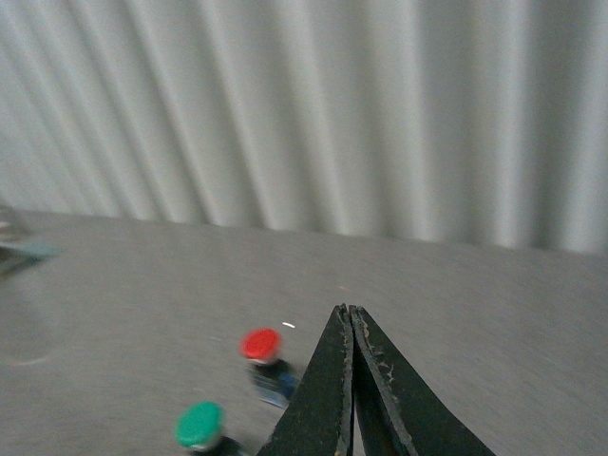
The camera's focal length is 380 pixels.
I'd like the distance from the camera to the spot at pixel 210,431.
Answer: approximately 27.1 centimetres
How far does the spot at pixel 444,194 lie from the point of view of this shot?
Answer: approximately 55.7 centimetres
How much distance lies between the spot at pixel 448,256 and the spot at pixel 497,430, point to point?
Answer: approximately 26.9 centimetres
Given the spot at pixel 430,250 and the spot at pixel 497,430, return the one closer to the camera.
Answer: the spot at pixel 497,430
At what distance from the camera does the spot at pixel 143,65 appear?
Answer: approximately 66.6 centimetres
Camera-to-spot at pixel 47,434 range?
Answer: approximately 41.5 centimetres
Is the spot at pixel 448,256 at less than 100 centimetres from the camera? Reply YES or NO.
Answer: YES
